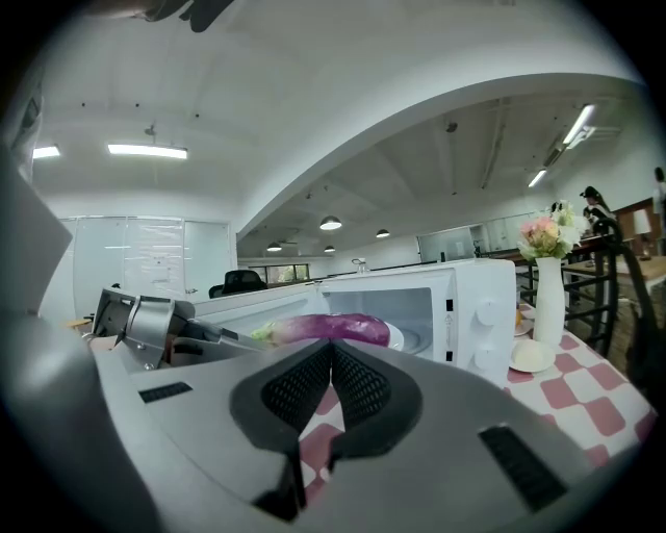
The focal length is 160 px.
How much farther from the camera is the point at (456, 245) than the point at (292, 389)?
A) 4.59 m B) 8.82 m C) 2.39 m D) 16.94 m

A) 4.59 m

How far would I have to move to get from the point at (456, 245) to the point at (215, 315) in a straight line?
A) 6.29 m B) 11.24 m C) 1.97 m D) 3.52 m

A) 6.29 m

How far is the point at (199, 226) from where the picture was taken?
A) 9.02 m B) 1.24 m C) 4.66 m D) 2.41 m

D) 2.41 m

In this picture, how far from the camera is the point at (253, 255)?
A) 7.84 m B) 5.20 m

B) 5.20 m

